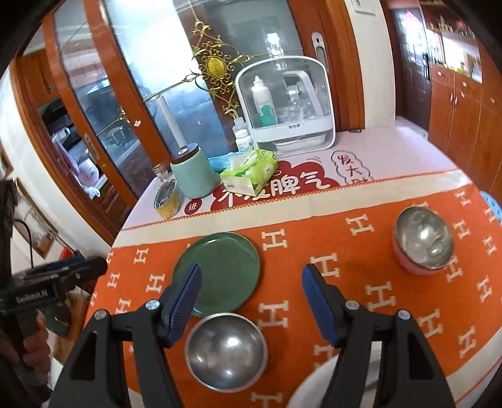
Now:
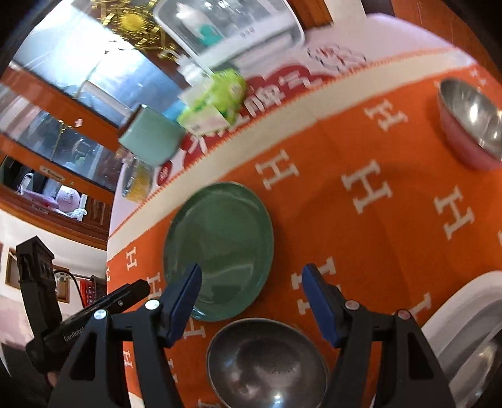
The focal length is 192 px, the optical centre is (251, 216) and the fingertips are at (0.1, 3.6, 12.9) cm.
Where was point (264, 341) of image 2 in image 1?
[232, 332]
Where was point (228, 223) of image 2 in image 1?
[231, 261]
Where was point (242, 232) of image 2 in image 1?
[238, 269]
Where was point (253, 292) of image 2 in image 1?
[232, 305]
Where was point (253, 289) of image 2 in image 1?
[233, 304]
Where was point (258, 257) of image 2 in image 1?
[243, 287]
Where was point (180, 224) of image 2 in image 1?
[196, 249]
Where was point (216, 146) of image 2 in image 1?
[240, 206]
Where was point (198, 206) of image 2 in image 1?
[213, 242]
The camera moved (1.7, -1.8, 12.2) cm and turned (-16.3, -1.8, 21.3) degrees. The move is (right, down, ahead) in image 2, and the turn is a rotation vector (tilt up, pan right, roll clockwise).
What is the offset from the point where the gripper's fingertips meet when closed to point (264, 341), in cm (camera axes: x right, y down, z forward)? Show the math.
In image 1: (232, 332)
Lens distortion: significant, but it mostly cancels in the depth
Without the rotation = (232, 332) rotated by (16.3, 1.8, -21.3) degrees = (269, 266)
Parallax in y = 266 − 341 = -75 px
Pixels from centre = 266 − 216 = 50 px
Depth = (focal length × move down − pixels from centre × move ahead) ÷ parallax = (192 × (-1.8) − 50 × 12.2) ÷ (-75) = (-345.6 − 610) ÷ (-75) = -955.6 ÷ (-75) = 12.7 cm
Right of the camera ≈ 1.0 cm
Down from the camera ≈ 9.8 cm
Offset = (right, down, depth) − fingertips = (1.0, 9.8, 12.7) − (0.1, 3.6, 12.9) = (0.9, 6.2, -0.2) cm
Between the fingers? no
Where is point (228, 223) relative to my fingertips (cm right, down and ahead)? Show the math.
In image 1: (231, 261)
Lens distortion: small
Without the rotation = (231, 261) rotated by (16.3, 1.8, -21.3) degrees = (245, 210)
Parallax in x = 245 − 228 = 17 px
Pixels from centre = 245 − 251 = -6 px
Depth = (focal length × move right − pixels from centre × move ahead) ÷ parallax = (192 × 1.7 − (-6) × 12.2) ÷ 17 = (326.4 − (-73.2)) ÷ 17 = 399.6 ÷ 17 = 23.5 cm
Right of the camera ≈ -2.9 cm
Down from the camera ≈ 1.0 cm
Offset = (right, down, depth) − fingertips = (-2.9, 1.0, 23.5) − (0.1, 3.6, 12.9) = (-3.0, -2.6, 10.6) cm
Between the fingers? no
